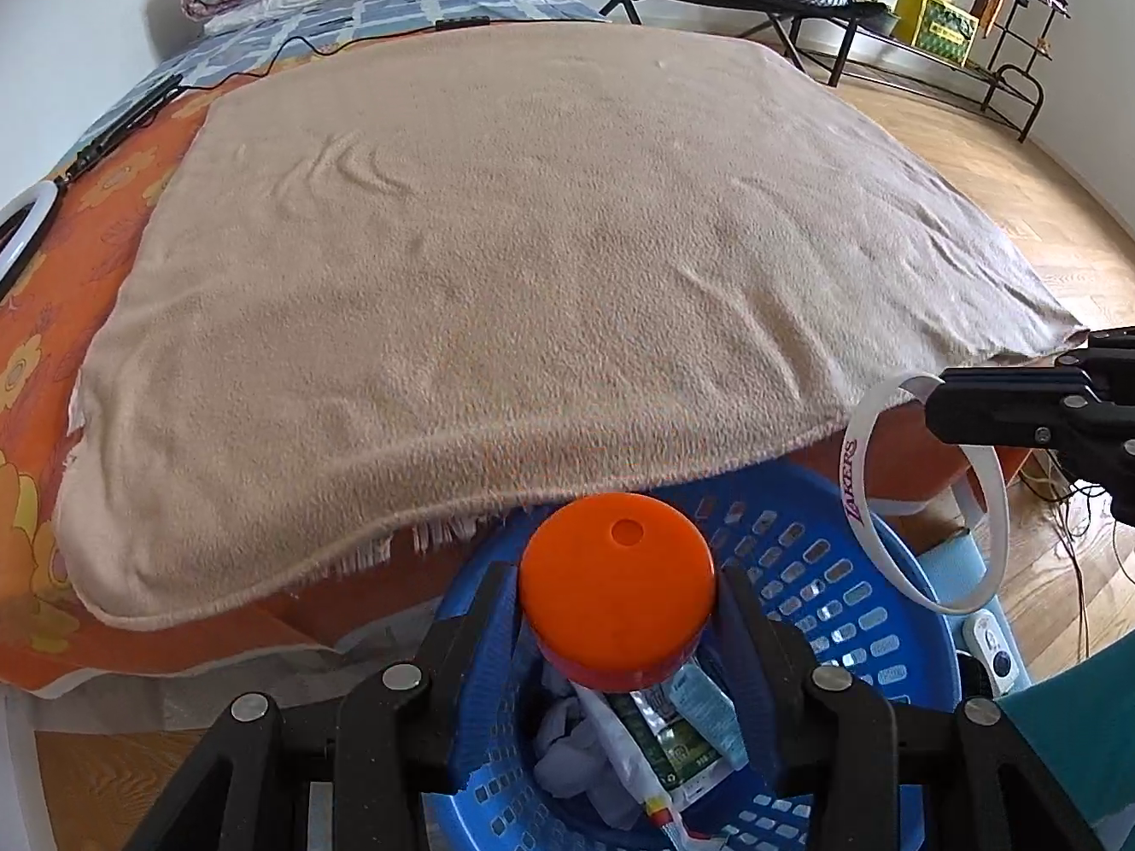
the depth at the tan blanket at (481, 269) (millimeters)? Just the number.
224
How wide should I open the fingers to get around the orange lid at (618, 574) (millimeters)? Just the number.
42
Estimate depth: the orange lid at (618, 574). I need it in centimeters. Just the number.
11.4
